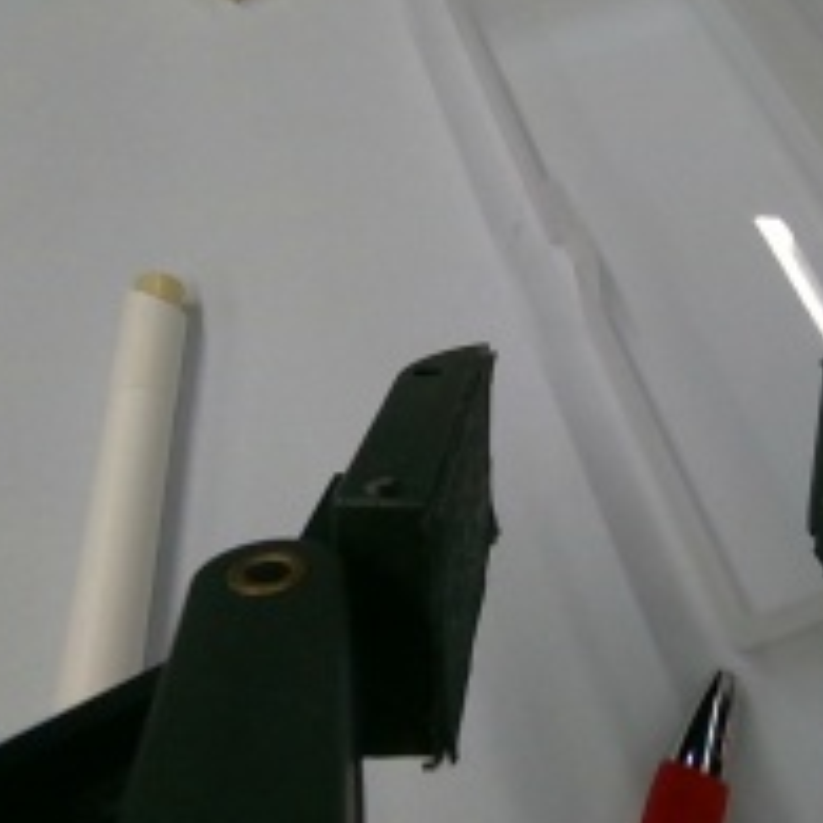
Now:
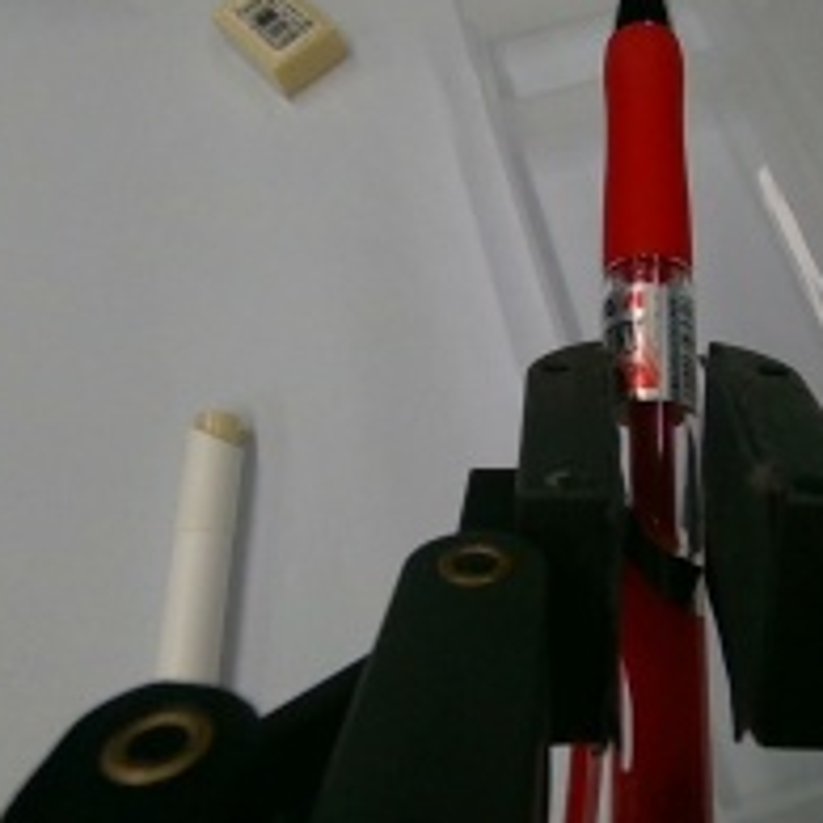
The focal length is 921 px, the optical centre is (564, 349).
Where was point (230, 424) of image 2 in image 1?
[172, 286]
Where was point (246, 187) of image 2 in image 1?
[194, 79]
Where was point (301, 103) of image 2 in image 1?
[250, 4]
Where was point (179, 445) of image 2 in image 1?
[116, 308]
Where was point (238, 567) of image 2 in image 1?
[182, 429]
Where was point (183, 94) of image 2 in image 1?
[129, 5]
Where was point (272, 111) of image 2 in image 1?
[219, 14]
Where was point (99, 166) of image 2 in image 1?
[40, 73]
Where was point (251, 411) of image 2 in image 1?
[195, 278]
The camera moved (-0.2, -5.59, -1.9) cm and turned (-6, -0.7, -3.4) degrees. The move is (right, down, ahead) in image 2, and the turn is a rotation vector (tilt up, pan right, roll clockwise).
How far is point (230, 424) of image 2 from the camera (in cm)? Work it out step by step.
In image 1: (172, 286)
Lens distortion: small
Without the rotation = (172, 286) rotated by (6, 0.7, 3.4) degrees = (187, 165)
Parallax in y = 165 - 424 = -259 px
Pixels from centre = 165 - 349 = -184 px
Depth = (focal length · move down - pixels from centre · move ahead) / parallax = (921 · (-5.59) - (-184) · (-1.9)) / (-259) = (-5148.39 - 349.6) / (-259) = -5497.99 / (-259) = 21.2 cm
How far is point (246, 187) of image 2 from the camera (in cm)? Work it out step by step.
In image 1: (194, 79)
Lens distortion: small
Without the rotation = (194, 79) rotated by (6, 0.7, 3.4) degrees = (213, -50)
Parallax in y = -50 - 187 = -237 px
Pixels from centre = -50 - 349 = -399 px
Depth = (focal length · move down - pixels from centre · move ahead) / parallax = (921 · (-5.59) - (-399) · (-1.9)) / (-237) = (-5148.39 - 758.1) / (-237) = -5906.49 / (-237) = 24.9 cm
